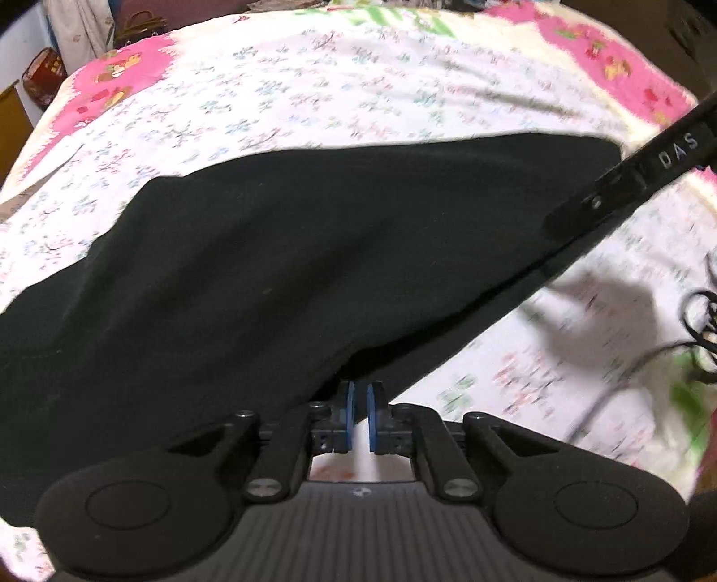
<question>How far from the camera would you say the long black fabric pants seen at (291, 269) is (cm)? Format: JSON</question>
<answer>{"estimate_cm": 20.5}</answer>
<question>Estimate, in the real 3D scene, the distance from the white flower-printed bedsheet seen at (314, 90) to the long black fabric pants seen at (291, 269). Report lengths in cm. Format: JSON</question>
<answer>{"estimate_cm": 30.0}</answer>
<question>What's the distance from my viewpoint to the white flower-printed bedsheet seen at (314, 90) (cm)? Format: JSON</question>
<answer>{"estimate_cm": 36.1}</answer>
<question>the camera and point (347, 334) more than 10 cm apart? Format: JSON</question>
<answer>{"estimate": true}</answer>
<question>I'm checking: point (411, 177) further than 20 cm from the camera? Format: JSON</question>
<answer>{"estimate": true}</answer>
